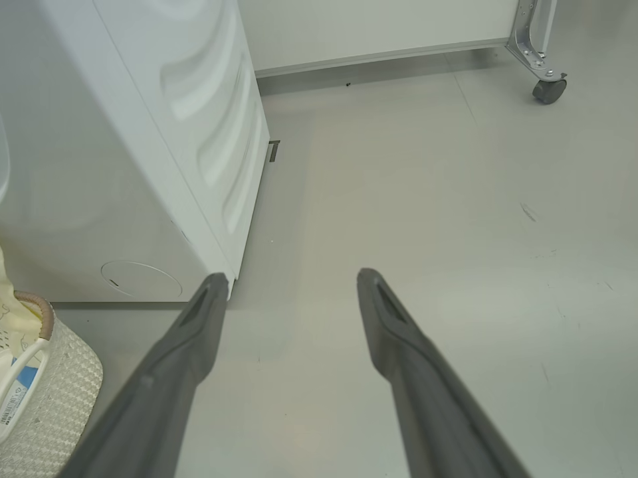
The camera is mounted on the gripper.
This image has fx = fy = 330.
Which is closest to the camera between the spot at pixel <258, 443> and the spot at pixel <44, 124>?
The spot at pixel <44, 124>.
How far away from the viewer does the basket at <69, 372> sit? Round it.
0.37 m.
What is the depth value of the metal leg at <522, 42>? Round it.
0.80 m.
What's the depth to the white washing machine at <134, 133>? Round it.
0.27 m.
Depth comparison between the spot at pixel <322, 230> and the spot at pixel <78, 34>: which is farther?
The spot at pixel <322, 230>.
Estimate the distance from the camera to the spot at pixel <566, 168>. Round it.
0.62 m.
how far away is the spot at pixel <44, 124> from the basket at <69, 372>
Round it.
0.30 m.
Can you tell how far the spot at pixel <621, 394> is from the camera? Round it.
0.38 m.
